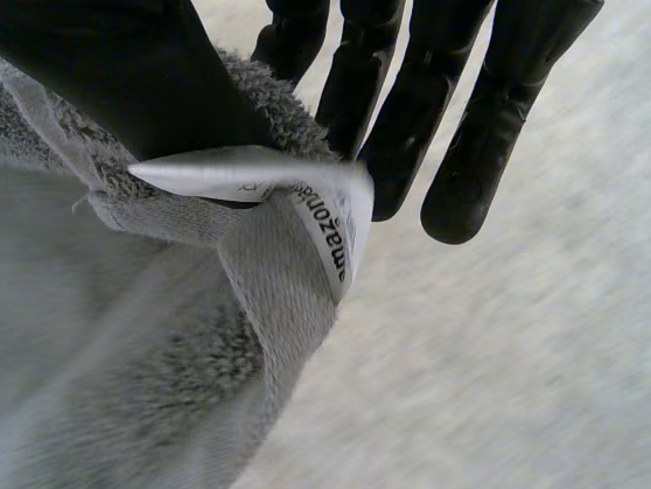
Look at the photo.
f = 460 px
The camera sees the spot at <648, 162> at a depth of 569 millimetres.
The camera sees the spot at <344, 360> at a depth of 580 millimetres.
The camera sees the spot at <573, 60> at a depth of 593 millimetres.
The camera sees the spot at <413, 211> at a depth of 593 millimetres.
The camera sees the spot at <372, 236> at a depth of 595 millimetres.
The camera sees the spot at <459, 353> at a depth of 567 millimetres.
The camera is separated from the spot at <594, 265> by 562 millimetres.
